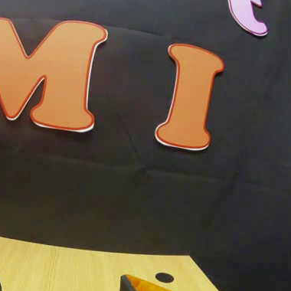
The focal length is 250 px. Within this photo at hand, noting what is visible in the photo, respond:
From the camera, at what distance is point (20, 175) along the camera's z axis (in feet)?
1.84

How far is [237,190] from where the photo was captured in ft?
2.40

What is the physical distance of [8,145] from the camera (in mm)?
539

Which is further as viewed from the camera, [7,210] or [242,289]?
[242,289]

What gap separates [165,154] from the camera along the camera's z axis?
2.130 feet

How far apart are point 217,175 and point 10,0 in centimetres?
80.3

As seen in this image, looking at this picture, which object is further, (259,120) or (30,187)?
(259,120)

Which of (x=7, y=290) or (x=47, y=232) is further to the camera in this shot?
(x=47, y=232)

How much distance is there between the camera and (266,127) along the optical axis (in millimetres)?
724

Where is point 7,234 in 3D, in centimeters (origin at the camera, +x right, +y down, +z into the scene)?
(-38.7, 29.5, 58.3)

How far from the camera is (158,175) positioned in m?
0.66

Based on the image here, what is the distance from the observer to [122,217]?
658 millimetres

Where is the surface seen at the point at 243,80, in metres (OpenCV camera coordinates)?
(0.312, -0.220, 0.684)

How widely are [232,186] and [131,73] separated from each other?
47.1cm

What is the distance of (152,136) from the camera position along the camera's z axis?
2.069 ft

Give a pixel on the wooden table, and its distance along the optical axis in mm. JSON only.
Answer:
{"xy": [24, 264], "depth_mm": 495}

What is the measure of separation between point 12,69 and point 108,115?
0.27m

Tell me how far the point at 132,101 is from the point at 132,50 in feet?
0.50
